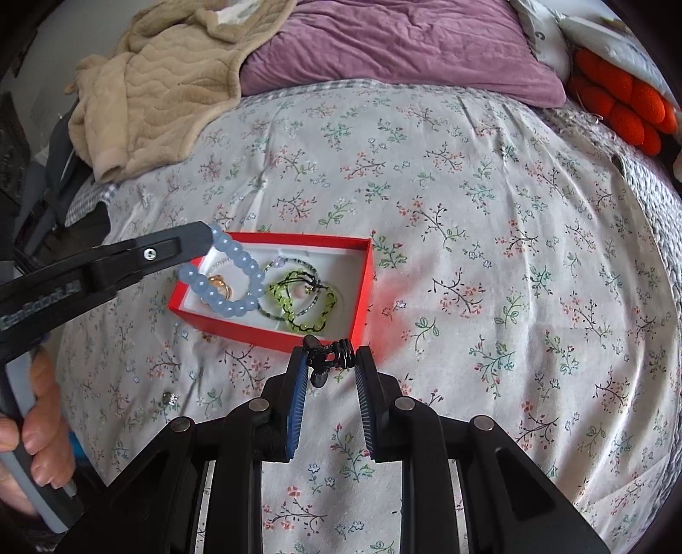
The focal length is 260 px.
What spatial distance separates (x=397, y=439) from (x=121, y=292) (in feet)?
1.48

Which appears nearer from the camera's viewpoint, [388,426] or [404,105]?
[388,426]

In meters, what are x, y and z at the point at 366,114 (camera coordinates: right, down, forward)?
(0.050, -0.270, 0.339)

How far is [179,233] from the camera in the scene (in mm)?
103

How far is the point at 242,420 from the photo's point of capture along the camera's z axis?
0.225ft

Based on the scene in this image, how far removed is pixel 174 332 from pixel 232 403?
0.11 m

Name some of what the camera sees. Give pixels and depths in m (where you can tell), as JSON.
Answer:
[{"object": "green corded bracelet", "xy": [303, 307]}, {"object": "flowered bedsheet", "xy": [469, 213], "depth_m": 0.261}]

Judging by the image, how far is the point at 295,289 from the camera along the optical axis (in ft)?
0.73

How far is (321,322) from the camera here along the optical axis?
205 millimetres

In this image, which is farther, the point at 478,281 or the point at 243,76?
the point at 243,76

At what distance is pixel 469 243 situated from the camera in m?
0.25

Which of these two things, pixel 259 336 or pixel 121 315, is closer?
pixel 259 336

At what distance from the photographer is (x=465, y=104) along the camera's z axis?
321 mm

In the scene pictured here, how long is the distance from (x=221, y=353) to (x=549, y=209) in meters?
0.42

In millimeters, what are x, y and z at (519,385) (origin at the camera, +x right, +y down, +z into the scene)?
(161, 84, 173)

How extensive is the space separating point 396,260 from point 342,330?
10.2 centimetres

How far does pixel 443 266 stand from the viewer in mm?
242

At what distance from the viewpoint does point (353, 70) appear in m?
0.43
